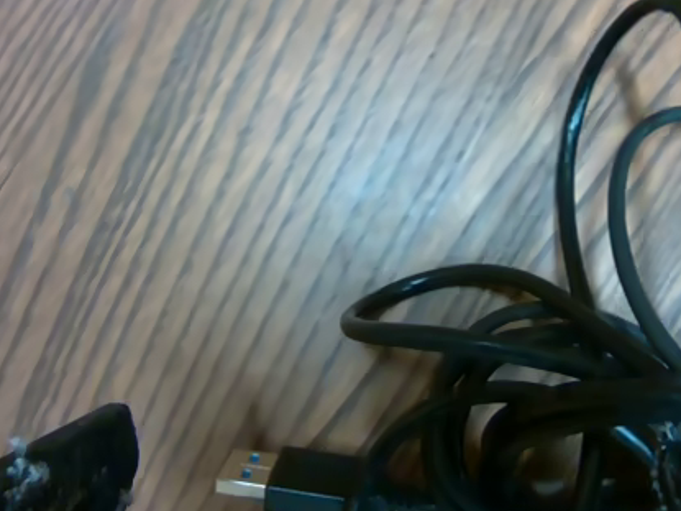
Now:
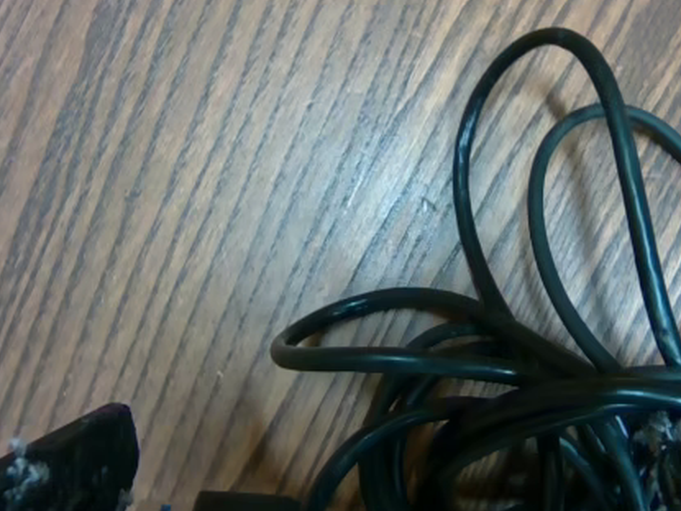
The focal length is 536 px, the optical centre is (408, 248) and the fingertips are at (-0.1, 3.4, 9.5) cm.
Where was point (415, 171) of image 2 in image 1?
[535, 133]
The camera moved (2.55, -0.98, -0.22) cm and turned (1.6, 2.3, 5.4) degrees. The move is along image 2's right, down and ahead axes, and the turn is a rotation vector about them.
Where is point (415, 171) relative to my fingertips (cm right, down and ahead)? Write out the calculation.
In image 1: (535, 133)
Lens distortion: small
With the camera's turn undone = (535, 133) rotated by (-1.6, -2.3, -5.4) degrees = (501, 139)
Disparity in x = 501 - 415 = 86 px
Pixels from centre = 501 - 408 = 93 px
Depth = (focal length * move right - pixels from centre * move ahead) / disparity = (536 * 2.55 - 93 * (-0.22)) / 86 = (1366.8 - (-20.46)) / 86 = 1387.26 / 86 = 16.1 cm
Right of the camera = (x - centre x) * depth / focal length = (415 - 408) * 16.1 / 536 = 0.2 cm
Down from the camera = (y - centre y) * depth / focal length = (171 - 248) * 16.1 / 536 = -2.3 cm
From the fingertips = (right, down, depth) - fingertips = (0.2, -2.3, 16.1) - (-0.1, 3.4, 9.5) = (0.3, -5.7, 6.6) cm
Between the fingers? no
